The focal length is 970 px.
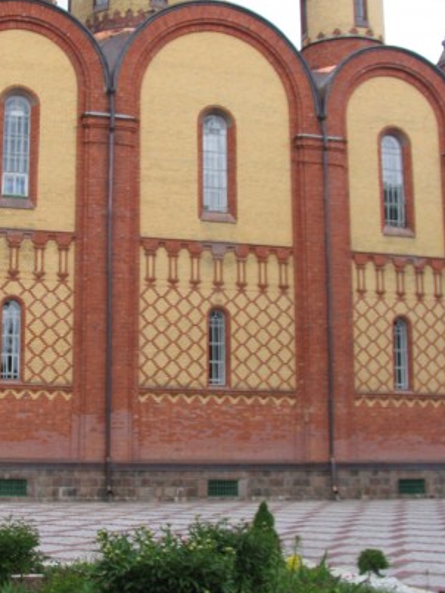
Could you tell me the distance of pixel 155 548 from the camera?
5069 mm

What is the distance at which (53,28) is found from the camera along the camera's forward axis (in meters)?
19.2

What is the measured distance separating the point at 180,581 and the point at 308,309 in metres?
15.0

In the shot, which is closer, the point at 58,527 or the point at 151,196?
the point at 58,527

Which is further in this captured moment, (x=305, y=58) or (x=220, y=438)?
(x=305, y=58)

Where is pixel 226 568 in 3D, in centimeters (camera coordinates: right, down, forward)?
(2, 142, 508)

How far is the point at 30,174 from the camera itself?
1867 centimetres

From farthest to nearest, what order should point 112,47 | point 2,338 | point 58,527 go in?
point 112,47 → point 2,338 → point 58,527

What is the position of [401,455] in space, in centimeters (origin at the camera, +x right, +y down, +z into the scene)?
(364, 323, 2010)

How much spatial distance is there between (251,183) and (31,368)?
596cm

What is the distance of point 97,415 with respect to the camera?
1797 centimetres

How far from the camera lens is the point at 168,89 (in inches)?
781

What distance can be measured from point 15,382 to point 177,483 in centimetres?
359

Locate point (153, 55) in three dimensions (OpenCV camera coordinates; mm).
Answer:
(-1412, -4963, 19851)

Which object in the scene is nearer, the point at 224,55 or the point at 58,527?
the point at 58,527

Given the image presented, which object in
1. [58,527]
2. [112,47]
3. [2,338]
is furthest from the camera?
[112,47]

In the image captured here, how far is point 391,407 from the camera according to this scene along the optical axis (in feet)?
66.3

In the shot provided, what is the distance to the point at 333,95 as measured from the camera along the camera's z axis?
21.0 m

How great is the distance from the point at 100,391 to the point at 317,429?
4.43 metres

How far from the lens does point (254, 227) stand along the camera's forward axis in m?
19.9

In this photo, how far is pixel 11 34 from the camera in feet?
62.2

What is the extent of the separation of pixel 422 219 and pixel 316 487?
6.35 meters

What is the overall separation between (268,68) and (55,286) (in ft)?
22.1
